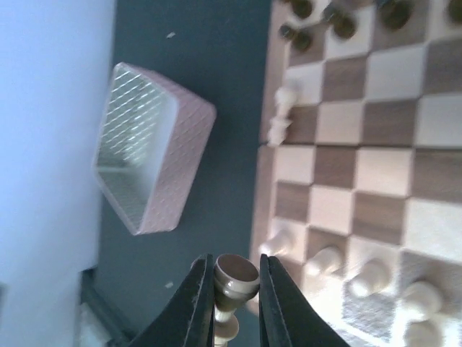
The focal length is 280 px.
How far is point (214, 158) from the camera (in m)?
0.315
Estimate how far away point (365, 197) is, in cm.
17.7
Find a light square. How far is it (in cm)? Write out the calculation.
Location: (382, 169)
Opposite edges: (381, 193), (385, 149)
Size in the image = √((385 − 381)² + (193 − 149)²) = 44 px
True size ≈ 2.7 cm
Distance = focal length × true size ÷ size in the image = 280 × 2.7 ÷ 44 = 17.2 cm
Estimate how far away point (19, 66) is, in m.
0.485
